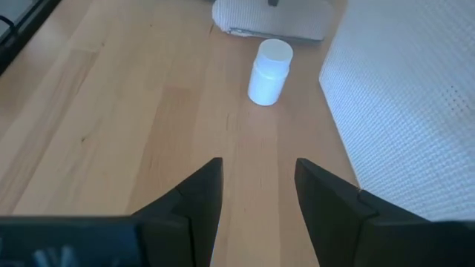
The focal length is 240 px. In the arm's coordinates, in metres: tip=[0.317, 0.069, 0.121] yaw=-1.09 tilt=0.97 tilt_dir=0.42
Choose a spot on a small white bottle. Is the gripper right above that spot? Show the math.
Small white bottle: at (271, 69)
Spot straight below the gripper: (236, 237)
Gap right in the image ≈ 0.029 m
Gap up in the image ≈ 0.148 m
Image right, in the arm's axes = (cos(yaw), sin(yaw)) = (cos(-1.09), sin(-1.09)) = (0.462, -0.887)
Image up, in the arm's axes = (-sin(yaw), cos(yaw)) = (0.887, 0.462)
Move = gap right × image right + gap up × image up = 0.029 × (0.462, -0.887) + 0.148 × (0.887, 0.462) = (0.145, 0.043) m
New position = tip + move = (0.317, 0.069) + (0.145, 0.043) = (0.462, 0.112) m
Distance to move = √(0.145² + 0.043²) = 0.151 m
Lined up (within 0.02 m)? 0.151 ≥ 0.02, so no
